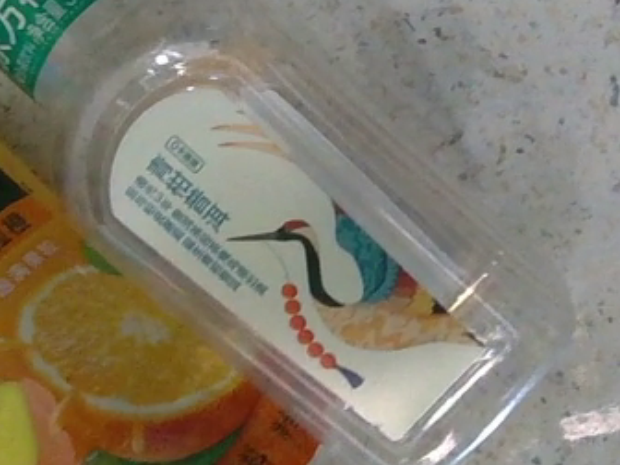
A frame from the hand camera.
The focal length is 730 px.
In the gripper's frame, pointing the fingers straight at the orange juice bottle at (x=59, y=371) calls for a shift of 0.064 m left and 0.030 m down.
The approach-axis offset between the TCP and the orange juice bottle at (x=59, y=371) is 0.039 m.
